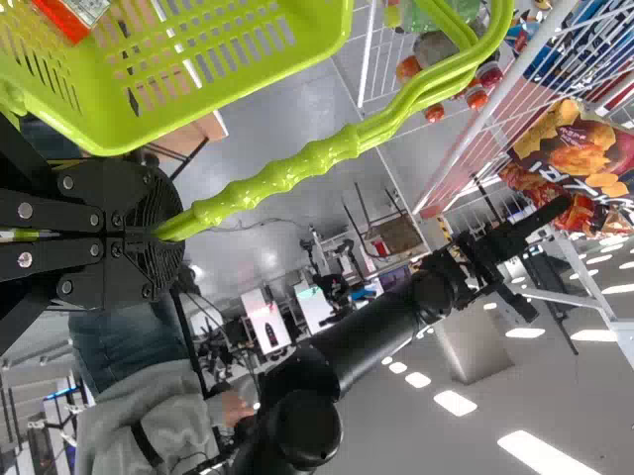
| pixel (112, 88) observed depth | 354 millimeters |
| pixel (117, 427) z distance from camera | 1014 millimeters |
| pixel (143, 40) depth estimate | 356 millimeters |
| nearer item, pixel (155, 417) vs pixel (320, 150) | Pixel (320, 150) |
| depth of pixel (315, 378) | 440 millimeters |
